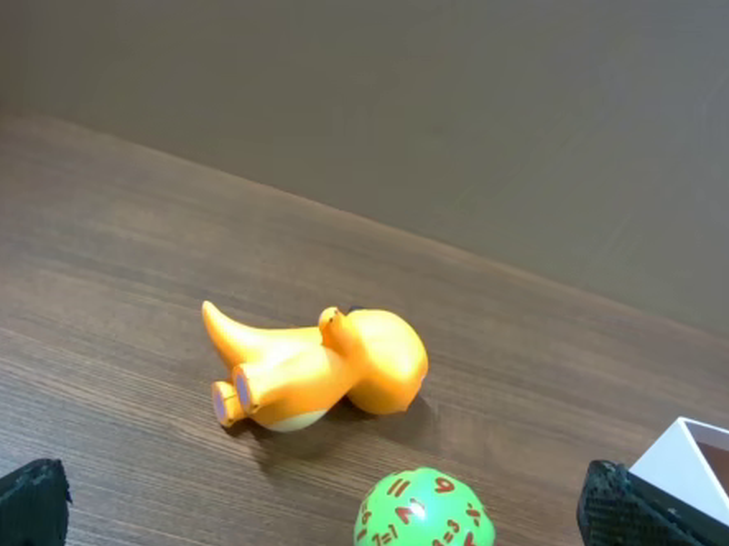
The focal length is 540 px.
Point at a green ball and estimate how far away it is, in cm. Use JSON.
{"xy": [422, 523], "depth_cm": 22.8}
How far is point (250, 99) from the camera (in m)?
0.58
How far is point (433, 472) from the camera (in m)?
0.25
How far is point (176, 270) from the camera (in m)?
0.44
